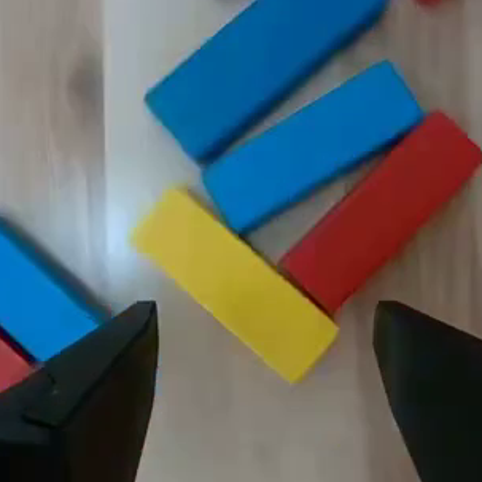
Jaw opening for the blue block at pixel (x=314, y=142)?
2.6 cm.
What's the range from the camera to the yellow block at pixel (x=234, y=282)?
16.9 cm.
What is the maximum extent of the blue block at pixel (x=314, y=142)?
7.5 cm.
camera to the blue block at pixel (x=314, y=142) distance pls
17.0 cm.
